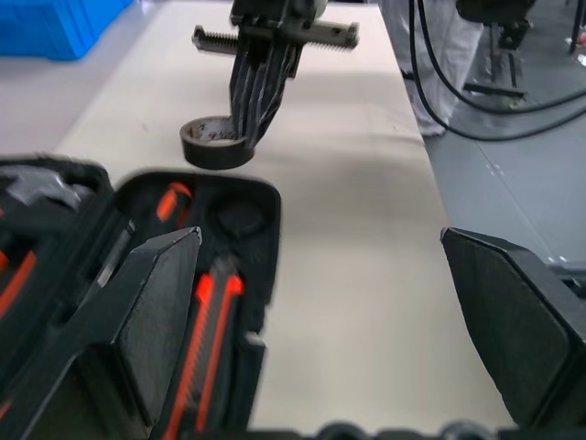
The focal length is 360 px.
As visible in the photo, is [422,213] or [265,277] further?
[422,213]

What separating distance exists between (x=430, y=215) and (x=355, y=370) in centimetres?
14.9

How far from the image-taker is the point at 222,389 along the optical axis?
0.195 m

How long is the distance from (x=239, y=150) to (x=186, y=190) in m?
0.069

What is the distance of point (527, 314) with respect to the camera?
0.067m

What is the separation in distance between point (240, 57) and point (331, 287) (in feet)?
0.556

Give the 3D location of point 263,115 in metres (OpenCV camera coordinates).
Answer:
(-0.021, -0.072, 0.242)

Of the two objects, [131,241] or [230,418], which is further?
[131,241]

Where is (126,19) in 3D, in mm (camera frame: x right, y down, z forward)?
(-279, -338, 594)

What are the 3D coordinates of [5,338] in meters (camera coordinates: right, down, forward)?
(-0.165, 0.067, 0.203)

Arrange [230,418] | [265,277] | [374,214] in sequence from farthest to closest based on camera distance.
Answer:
[374,214] → [265,277] → [230,418]

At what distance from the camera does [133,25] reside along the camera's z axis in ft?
1.889

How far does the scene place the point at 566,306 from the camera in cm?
6.3

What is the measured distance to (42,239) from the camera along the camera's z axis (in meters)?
0.253

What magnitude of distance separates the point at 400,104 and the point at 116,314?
421mm

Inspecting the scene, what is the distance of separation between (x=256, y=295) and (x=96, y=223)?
0.134 m

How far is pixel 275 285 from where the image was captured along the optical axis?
24.0cm

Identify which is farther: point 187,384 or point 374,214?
point 374,214

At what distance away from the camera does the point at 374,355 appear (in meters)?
0.227

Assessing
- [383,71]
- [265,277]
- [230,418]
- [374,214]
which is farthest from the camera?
[383,71]

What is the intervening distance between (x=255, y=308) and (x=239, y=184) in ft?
0.358

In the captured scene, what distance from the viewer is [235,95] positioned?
24.3cm

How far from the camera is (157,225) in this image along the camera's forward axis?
10.51 inches
